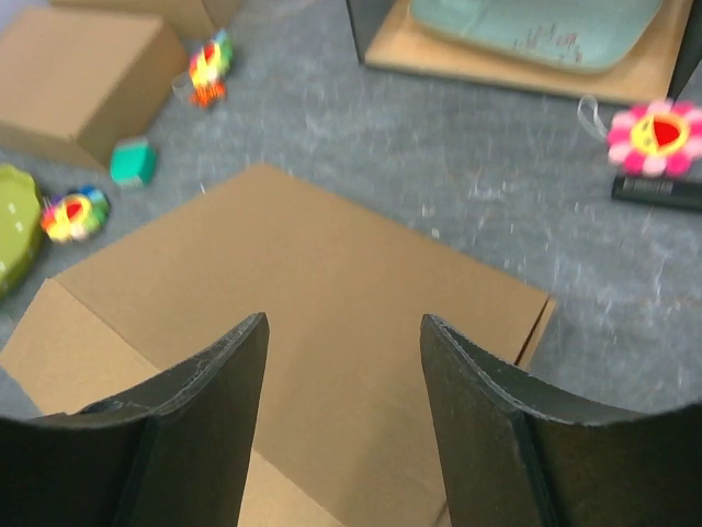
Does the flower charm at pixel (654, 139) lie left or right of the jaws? Right
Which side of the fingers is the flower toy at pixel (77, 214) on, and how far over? Left by 28.7 cm
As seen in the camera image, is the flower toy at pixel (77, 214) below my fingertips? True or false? False
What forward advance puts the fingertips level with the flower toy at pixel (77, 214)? Approx. 25.7 cm
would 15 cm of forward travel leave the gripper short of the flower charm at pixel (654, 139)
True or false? True
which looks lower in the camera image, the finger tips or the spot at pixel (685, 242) The finger tips
